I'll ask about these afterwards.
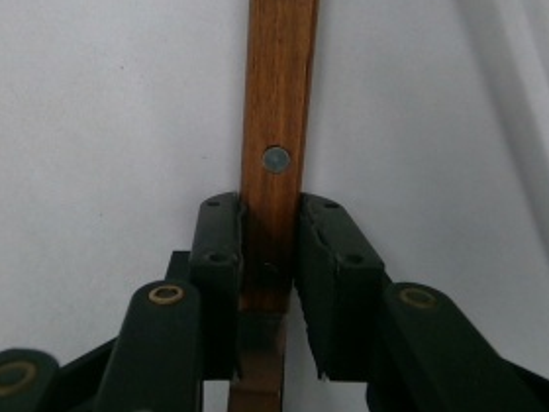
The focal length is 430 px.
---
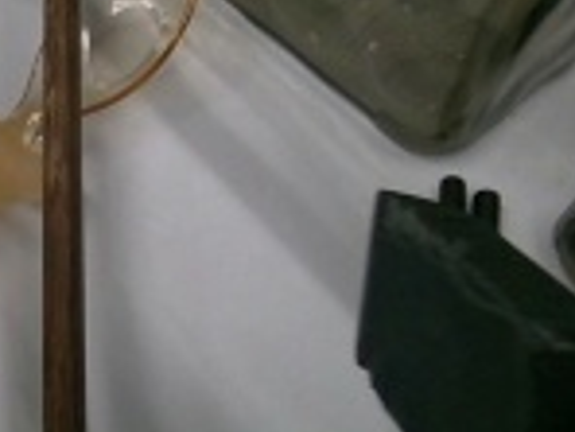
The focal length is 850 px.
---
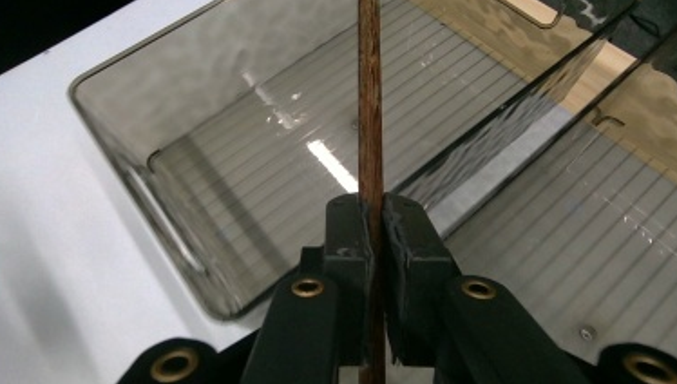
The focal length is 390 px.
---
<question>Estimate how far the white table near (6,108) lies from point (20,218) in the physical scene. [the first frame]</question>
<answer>2.6 centimetres or so.</answer>
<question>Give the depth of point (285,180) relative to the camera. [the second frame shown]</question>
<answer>Roughly 15.8 centimetres from the viewpoint.</answer>
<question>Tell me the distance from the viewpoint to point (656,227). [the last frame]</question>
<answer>Around 22.7 centimetres.</answer>
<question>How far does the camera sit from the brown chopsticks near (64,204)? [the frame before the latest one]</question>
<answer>Depth: 13.7 centimetres.</answer>
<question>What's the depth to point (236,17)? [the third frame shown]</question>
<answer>It's roughly 23.7 centimetres from the lens.</answer>
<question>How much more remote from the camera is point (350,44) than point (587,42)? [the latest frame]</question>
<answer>Depth difference is 10.4 centimetres.</answer>
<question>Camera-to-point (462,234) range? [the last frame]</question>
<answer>23.1 centimetres.</answer>
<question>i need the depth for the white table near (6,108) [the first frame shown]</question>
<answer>About 9.3 centimetres.</answer>
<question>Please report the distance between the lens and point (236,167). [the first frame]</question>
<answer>Depth: 9.2 centimetres.</answer>
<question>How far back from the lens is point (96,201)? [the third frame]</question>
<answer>It's roughly 25.6 centimetres from the lens.</answer>
